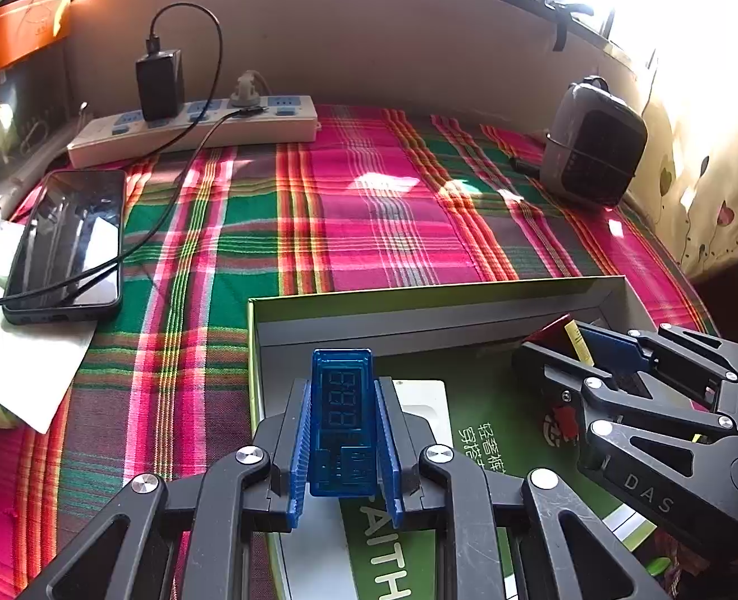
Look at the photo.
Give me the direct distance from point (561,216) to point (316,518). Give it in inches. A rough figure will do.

The estimated distance from point (316,518) to point (561,216) is 13 inches.

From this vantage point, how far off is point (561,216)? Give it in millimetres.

Along the camera's viewing axis, point (561,216) is 299 millimetres out.

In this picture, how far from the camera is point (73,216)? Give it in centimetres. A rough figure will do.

The distance from the camera to point (73,216) is 16 centimetres.

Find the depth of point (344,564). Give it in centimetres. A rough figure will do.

The estimated depth of point (344,564) from the camera is 10 centimetres.

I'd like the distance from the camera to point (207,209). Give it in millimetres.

Point (207,209) sits 214 millimetres from the camera.

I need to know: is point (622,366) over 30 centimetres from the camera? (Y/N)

N

